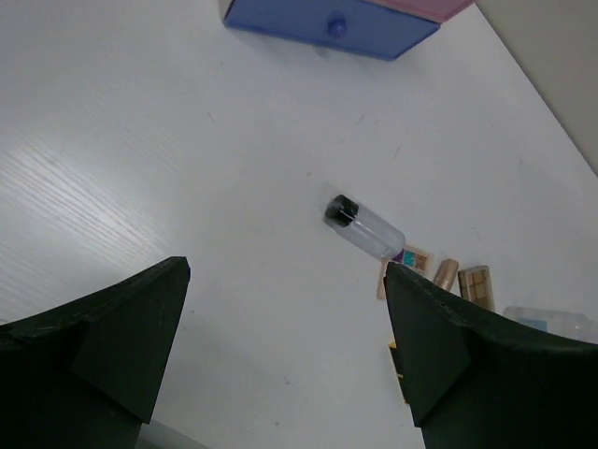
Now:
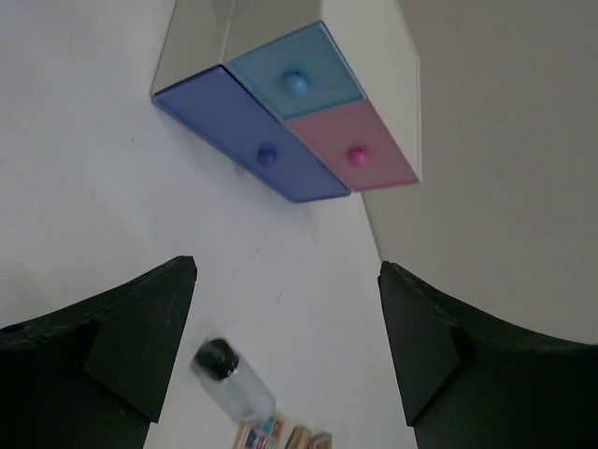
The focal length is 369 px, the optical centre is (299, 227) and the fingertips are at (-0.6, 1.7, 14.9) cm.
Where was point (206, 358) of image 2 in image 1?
[331, 211]
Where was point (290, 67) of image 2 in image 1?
out of view
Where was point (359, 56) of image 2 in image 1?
out of view
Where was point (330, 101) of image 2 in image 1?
out of view
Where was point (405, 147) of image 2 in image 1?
out of view
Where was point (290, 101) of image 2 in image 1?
out of view
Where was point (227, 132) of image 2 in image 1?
[292, 22]
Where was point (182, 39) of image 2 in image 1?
out of view
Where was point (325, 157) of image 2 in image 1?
[390, 1]
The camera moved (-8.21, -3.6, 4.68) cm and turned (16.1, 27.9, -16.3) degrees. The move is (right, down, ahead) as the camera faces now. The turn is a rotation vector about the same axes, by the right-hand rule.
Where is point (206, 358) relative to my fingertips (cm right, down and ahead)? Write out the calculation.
Same point in image 1: (331, 211)
Lens distortion: small
Without the rotation = (331, 211) rotated by (-16.1, -27.9, 16.3) degrees = (130, 303)
Disparity in x = 130 − 206 = -76 px
Pixels from centre = 130 − 299 = -169 px
Depth = (focal length × move right − pixels from centre × move ahead) ÷ disparity = (369 × (-8.21) − (-169) × 4.68) ÷ (-76) = (-3029.49 − (-790.92)) ÷ (-76) = -2238.57 ÷ (-76) = 29.5 cm
Right of the camera = (x − centre x) × depth ÷ focal length = (206 − 299) × 29.5 ÷ 369 = -7.4 cm
Down from the camera = (y − centre y) × depth ÷ focal length = (358 − 227) × 29.5 ÷ 369 = 10.5 cm
Offset = (right, down, depth) − fingertips = (-7.4, 10.5, 29.5) − (-0.6, 1.7, 14.9) = (-6.8, 8.8, 14.6) cm
If I closed now, would that point be between the fingertips? no
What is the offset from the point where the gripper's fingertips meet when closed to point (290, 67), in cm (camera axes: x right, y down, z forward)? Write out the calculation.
Same point in image 1: out of view, so can't triangulate
Estimated depth ≈ 25.4 cm
Right of the camera = (x − centre x) × depth ÷ focal length = (290 − 299) × 25.4 ÷ 369 = -0.6 cm
Down from the camera = (y − centre y) × depth ÷ focal length = (67 − 227) × 25.4 ÷ 369 = -11.0 cm
Offset = (right, down, depth) − fingertips = (-0.6, -11.0, 25.4) − (-0.6, 1.7, 14.9) = (0.0, -12.7, 10.5) cm
If I closed now, would that point be between the fingertips? no
